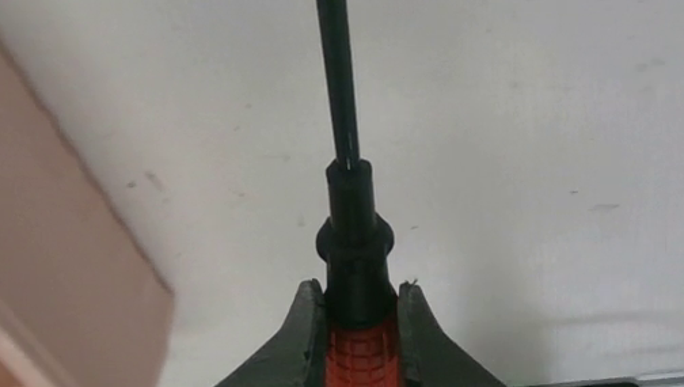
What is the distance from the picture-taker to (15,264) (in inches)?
11.74

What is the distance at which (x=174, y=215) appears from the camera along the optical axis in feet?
1.302

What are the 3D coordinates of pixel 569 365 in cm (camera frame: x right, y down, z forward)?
(17.9, 13.6, 44.7)

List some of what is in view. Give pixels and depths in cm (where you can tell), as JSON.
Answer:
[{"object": "thin black shaft", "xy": [333, 34], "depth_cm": 11.4}, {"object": "screwdriver", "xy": [360, 359]}]

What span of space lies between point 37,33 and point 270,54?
13.0 cm

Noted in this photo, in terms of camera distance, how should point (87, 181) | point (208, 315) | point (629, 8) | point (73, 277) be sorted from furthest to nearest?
point (208, 315)
point (87, 181)
point (73, 277)
point (629, 8)

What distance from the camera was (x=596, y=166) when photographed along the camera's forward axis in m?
0.353

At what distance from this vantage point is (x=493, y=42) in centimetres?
32.0

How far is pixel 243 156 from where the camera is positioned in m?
0.369

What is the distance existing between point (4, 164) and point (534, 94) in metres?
0.291

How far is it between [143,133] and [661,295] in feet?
1.209

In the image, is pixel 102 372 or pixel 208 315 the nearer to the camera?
pixel 102 372

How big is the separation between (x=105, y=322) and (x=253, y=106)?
0.505 feet

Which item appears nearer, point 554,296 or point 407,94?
point 407,94

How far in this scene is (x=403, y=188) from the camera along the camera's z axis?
1.220 ft

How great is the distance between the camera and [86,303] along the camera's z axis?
1.112 feet

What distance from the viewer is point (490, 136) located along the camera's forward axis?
34.9cm

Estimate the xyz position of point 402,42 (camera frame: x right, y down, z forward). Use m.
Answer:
(0.034, -0.083, 0.324)
